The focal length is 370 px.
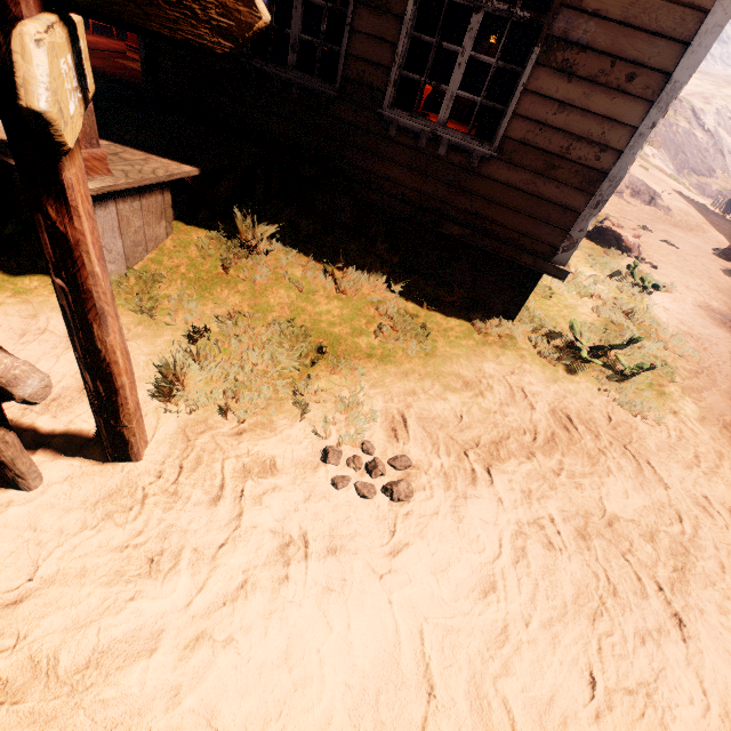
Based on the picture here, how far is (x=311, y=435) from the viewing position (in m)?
2.93

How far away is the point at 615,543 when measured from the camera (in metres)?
2.94

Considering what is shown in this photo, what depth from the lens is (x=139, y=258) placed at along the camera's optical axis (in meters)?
3.80

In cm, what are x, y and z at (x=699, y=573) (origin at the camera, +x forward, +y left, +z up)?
(292, -267, -166)

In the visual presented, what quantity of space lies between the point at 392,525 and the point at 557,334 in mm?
4090

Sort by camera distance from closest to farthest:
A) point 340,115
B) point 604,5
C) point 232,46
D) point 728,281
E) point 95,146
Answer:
1. point 232,46
2. point 95,146
3. point 604,5
4. point 340,115
5. point 728,281

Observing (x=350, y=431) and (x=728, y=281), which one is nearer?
(x=350, y=431)

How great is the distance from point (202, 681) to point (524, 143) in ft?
17.0

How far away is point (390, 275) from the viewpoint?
497 centimetres

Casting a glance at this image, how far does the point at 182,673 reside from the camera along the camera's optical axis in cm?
174

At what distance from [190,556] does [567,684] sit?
7.55 feet

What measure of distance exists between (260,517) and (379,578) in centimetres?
84

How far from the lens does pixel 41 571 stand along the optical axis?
6.10 ft

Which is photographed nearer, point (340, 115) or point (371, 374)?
point (371, 374)

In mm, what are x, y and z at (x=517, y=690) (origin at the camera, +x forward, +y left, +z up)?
(2029, -847, -1804)

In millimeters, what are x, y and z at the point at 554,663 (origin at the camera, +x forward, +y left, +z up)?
(2170, -1122, -1766)

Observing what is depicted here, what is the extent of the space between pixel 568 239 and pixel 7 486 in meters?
5.44

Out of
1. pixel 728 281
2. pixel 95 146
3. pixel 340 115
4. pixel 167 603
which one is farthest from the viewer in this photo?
pixel 728 281

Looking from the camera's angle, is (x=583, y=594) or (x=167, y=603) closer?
(x=167, y=603)

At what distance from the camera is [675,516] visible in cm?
333

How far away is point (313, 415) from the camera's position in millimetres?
3107

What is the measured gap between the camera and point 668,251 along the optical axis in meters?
12.1

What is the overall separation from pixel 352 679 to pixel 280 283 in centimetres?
344
